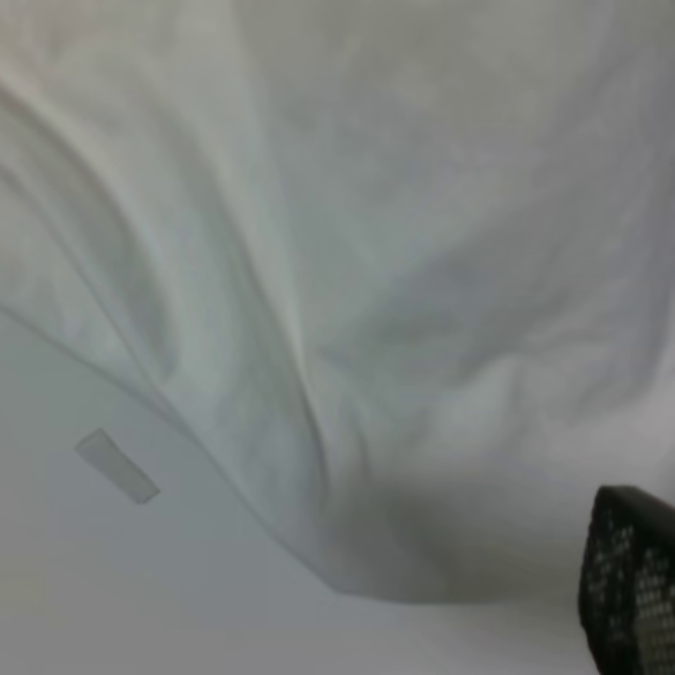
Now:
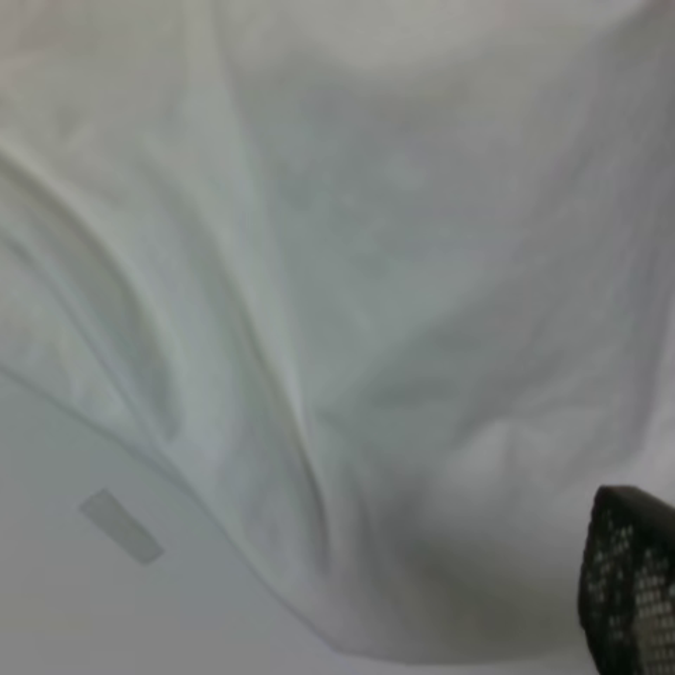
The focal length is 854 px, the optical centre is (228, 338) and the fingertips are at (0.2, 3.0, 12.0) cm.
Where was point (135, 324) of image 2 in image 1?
[131, 257]
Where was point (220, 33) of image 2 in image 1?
out of view
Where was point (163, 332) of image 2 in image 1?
[160, 266]
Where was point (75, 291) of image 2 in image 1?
[68, 223]
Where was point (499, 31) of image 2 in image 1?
out of view
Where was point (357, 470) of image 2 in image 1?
[357, 408]
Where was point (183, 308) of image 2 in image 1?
[180, 241]
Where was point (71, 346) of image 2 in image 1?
[63, 280]
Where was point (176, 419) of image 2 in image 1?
[173, 356]
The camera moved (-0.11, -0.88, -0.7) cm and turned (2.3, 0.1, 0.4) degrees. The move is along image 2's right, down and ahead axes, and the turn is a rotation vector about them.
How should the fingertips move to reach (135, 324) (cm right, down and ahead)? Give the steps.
In image 1: (131, 257)
Lens distortion: small
Corrected for the turn = (131, 257) rotated by (-2.3, -0.1, -0.4) degrees = (129, 292)
Parallax in y = 292 − 324 = -32 px
Pixels from centre = 292 − 338 = -46 px
Depth = (focal length × move down − pixels from centre × move ahead) ÷ parallax = (854 × (-0.88) − (-46) × (-0.7)) ÷ (-32) = (-751.52 − 32.2) ÷ (-32) = -783.72 ÷ (-32) = 24.5 cm
Right of the camera = (x − centre x) × depth ÷ focal length = (135 − 228) × 24.5 ÷ 854 = -2.7 cm
Down from the camera = (y − centre y) × depth ÷ focal length = (324 − 338) × 24.5 ÷ 854 = -0.4 cm
Offset = (right, down, depth) − fingertips = (-2.7, -0.4, 24.5) − (0.2, 3.0, 12.0) = (-2.9, -3.4, 12.5) cm
Between the fingers? no
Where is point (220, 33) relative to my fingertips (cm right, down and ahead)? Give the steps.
In image 1: out of view, so can't triangulate
Estimated depth ≈ 22.1 cm
Right of the camera = (x − centre x) × depth ÷ focal length = (220 − 228) × 22.1 ÷ 854 = -0.2 cm
Down from the camera = (y − centre y) × depth ÷ focal length = (33 − 338) × 22.1 ÷ 854 = -7.9 cm
Offset = (right, down, depth) − fingertips = (-0.2, -7.9, 22.1) − (0.2, 3.0, 12.0) = (-0.4, -10.9, 10.1) cm
Between the fingers? no
